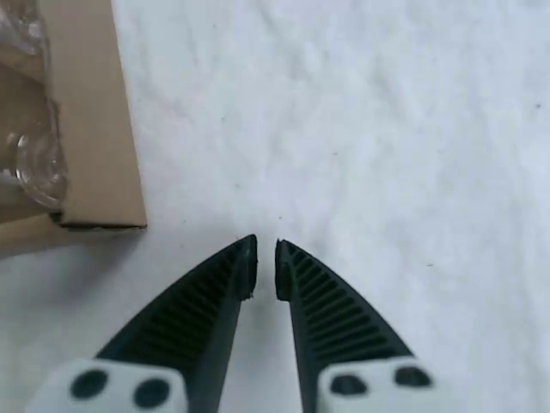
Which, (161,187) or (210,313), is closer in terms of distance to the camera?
(210,313)

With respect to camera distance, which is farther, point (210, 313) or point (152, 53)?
point (152, 53)

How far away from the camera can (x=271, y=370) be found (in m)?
0.167

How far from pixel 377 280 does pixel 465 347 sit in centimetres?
4.6

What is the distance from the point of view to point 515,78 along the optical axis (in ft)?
0.577

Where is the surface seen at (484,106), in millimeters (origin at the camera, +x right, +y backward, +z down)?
(92, -176, -45)

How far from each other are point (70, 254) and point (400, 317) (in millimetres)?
147

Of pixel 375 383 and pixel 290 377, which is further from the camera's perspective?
pixel 290 377

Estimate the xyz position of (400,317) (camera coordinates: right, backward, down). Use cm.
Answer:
(5.2, -16.8, 4.8)

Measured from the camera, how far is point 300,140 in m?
0.176

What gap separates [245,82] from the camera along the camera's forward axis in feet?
0.582

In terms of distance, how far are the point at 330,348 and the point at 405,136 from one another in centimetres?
11.6

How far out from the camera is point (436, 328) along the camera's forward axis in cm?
16.7

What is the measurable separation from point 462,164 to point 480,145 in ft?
0.039

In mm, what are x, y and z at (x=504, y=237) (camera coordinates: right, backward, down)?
(98, -170, 14)

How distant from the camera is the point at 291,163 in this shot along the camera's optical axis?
176 mm

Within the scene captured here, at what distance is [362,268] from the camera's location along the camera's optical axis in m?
0.170

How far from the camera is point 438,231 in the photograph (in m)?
0.171

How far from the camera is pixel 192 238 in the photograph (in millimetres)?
172

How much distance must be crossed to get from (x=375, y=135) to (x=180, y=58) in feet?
0.315

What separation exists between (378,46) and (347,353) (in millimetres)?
143
